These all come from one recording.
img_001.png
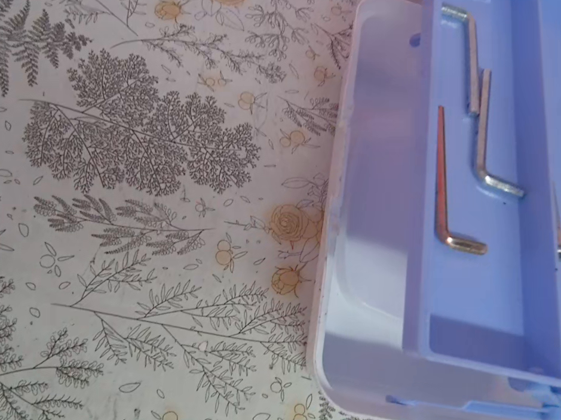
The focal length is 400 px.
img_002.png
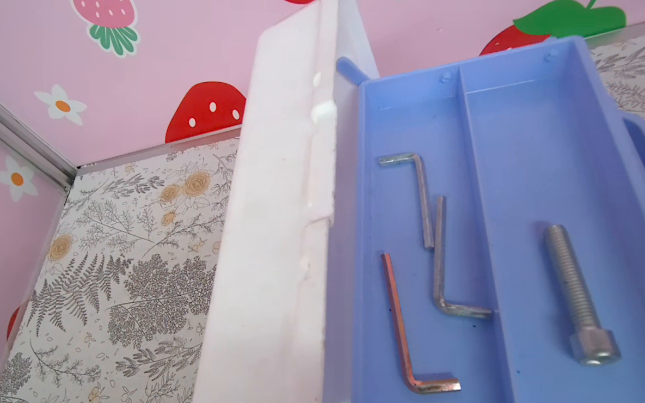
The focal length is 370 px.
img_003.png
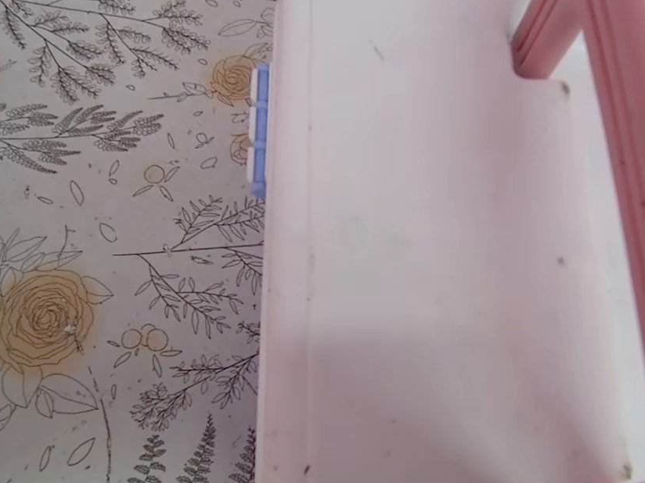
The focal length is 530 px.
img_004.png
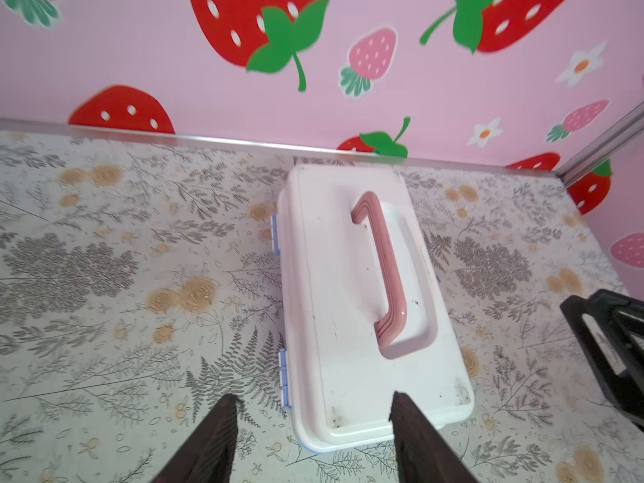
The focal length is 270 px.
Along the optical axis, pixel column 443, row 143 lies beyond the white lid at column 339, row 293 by 312 mm.
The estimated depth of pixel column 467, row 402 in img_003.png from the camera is 96 mm.
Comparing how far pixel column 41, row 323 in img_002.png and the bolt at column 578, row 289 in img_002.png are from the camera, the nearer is the bolt at column 578, row 289 in img_002.png.
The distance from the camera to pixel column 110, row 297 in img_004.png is 314 mm.
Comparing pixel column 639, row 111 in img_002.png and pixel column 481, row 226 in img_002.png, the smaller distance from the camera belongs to pixel column 481, row 226 in img_002.png.
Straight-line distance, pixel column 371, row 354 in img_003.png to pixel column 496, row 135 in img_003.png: 55 mm.
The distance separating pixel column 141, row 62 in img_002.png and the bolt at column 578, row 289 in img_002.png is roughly 503 mm.
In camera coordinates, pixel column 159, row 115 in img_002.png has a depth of 533 mm.
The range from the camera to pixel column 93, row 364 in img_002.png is 374 mm.
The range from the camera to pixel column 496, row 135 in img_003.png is 116 mm.
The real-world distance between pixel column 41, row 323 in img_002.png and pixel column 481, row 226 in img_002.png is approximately 512 mm.
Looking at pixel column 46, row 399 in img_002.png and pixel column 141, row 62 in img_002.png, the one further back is pixel column 141, row 62 in img_002.png.
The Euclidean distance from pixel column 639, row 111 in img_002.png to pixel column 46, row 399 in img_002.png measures 661 mm.
